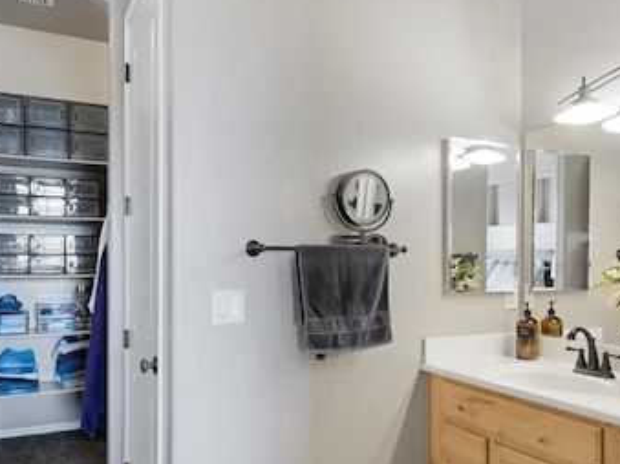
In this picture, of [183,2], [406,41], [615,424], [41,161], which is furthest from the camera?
[41,161]

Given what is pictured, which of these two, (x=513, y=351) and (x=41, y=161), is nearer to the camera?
(x=513, y=351)

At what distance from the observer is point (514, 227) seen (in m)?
2.45

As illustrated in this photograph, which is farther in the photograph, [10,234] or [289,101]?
[10,234]

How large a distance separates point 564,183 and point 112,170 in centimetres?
218

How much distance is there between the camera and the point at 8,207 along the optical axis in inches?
149

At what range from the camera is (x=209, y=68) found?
1869 mm

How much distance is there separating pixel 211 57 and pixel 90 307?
272 cm

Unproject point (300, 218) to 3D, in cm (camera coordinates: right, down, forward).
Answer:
(-4, -5, 201)

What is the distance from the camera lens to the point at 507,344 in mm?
2431

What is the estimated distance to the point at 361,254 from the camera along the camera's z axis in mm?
1994

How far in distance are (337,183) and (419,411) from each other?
1043mm

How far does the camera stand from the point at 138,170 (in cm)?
242

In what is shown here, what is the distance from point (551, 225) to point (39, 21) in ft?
12.5

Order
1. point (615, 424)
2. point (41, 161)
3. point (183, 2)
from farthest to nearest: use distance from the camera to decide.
point (41, 161), point (183, 2), point (615, 424)

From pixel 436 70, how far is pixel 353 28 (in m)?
0.43

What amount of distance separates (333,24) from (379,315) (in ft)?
3.81

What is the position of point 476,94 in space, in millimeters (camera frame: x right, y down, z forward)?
(757, -623, 2420)

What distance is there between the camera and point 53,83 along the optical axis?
13.6 ft

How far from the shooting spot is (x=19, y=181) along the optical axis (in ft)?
12.5

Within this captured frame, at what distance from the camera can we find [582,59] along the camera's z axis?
89.7 inches

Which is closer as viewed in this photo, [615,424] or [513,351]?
[615,424]

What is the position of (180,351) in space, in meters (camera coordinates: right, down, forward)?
(-0.44, 0.41, 1.75)
